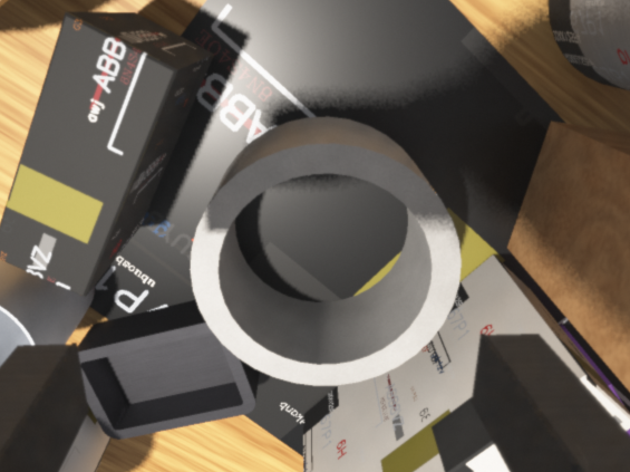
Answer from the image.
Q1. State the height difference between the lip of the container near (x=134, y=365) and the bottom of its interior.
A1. 0.019 m

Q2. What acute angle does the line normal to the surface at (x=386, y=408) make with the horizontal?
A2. 0°

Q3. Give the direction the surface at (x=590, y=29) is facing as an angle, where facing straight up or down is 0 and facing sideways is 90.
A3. 90°

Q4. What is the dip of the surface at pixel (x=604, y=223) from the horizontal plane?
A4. 90°

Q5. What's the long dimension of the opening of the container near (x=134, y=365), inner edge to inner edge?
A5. 0.065 m

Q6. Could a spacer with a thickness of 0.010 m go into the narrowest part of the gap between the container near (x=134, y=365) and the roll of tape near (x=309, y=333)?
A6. No

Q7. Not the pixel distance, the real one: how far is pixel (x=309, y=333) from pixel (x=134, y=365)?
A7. 0.094 m

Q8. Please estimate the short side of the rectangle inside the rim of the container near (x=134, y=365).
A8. 0.040 m

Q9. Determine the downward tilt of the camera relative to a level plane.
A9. 67°

